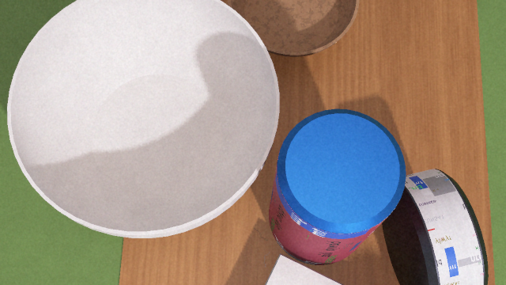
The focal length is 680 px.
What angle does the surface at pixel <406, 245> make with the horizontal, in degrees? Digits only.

90

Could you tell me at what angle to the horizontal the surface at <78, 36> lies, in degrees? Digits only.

70

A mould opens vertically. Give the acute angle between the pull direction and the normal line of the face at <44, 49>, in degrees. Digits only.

82

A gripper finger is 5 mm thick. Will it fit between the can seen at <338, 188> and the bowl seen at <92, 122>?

Yes

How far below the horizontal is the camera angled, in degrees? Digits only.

72

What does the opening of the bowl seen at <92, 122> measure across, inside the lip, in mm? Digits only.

160

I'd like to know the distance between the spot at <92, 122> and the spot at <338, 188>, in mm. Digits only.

207

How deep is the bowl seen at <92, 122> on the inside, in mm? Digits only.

64

